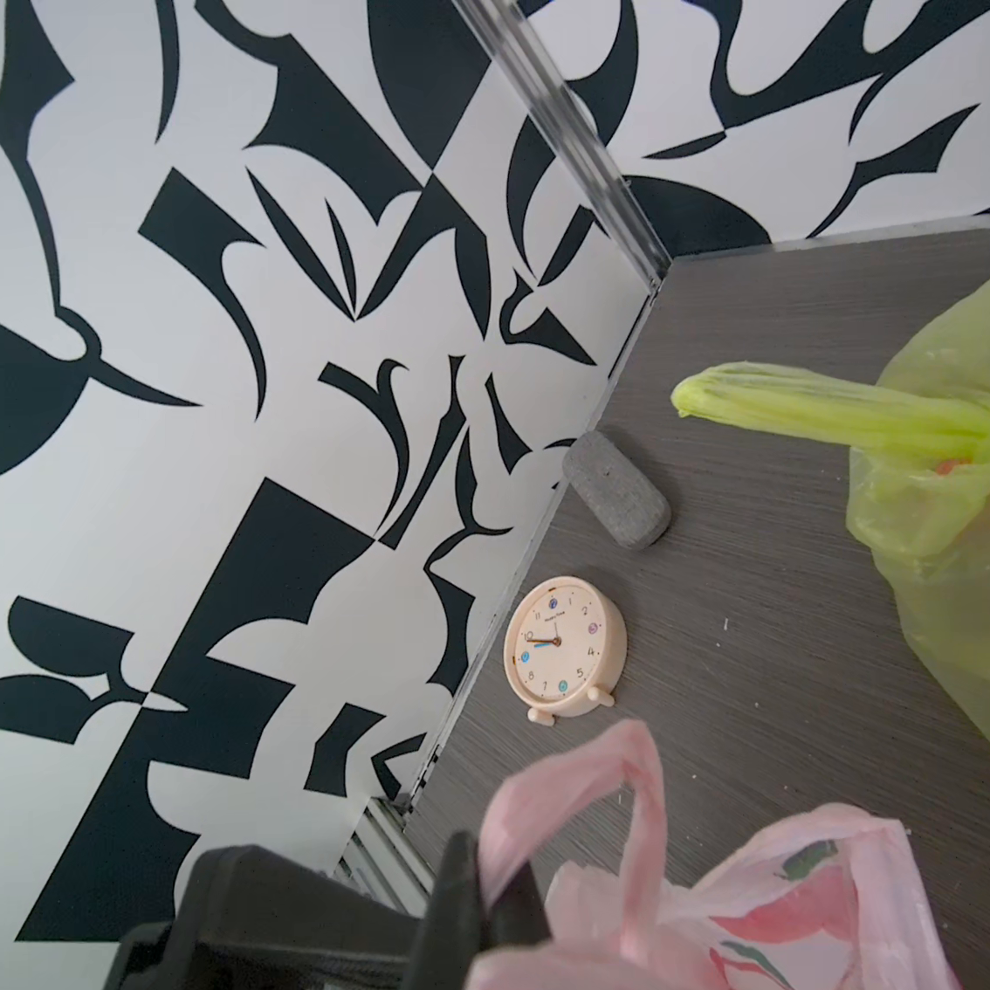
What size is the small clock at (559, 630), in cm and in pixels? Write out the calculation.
Actual size ≈ 13.2 cm
Opposite edges: (543, 582), (586, 711)
Size in pixels = √((586 − 543)² + (711 − 582)²) = 136 px
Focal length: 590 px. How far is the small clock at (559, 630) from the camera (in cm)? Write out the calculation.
Distance = focal length × actual size / size in pixels = 590 × 13.2 / 136 = 57.3 cm
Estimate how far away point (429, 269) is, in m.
0.61
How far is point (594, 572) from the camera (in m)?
0.62
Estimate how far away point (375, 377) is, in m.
0.59
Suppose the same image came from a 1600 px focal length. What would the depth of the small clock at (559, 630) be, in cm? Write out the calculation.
Distance = focal length × actual size / size in pixels = 1600 × 13.2 / 136 = 155.3 cm
